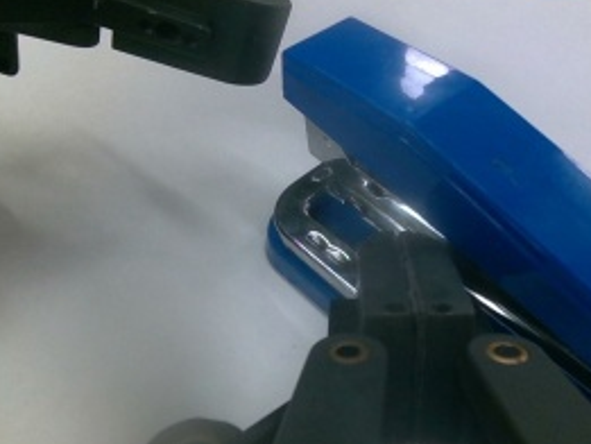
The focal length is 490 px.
Estimate how far from the lens the blue stapler at (540, 243) is. Round it. -> ~0.08 m
Which has the lower depth value, the spot at (189, 35) or the spot at (433, 293)? -> the spot at (433, 293)
Give the depth of the spot at (1, 259) relative to the camera. Round it. -> ~0.16 m
whether the spot at (279, 82) is farther from the viewer than the spot at (551, 327) -> yes
What distance separates the spot at (155, 161) from the camera? Round it. -> ~0.19 m
From where this photo was taken, how far away is the spot at (143, 334)? Round it. -> ~0.14 m
Can you measure the spot at (279, 82) to the blue stapler at (540, 243)? Round it. -> ~0.15 m
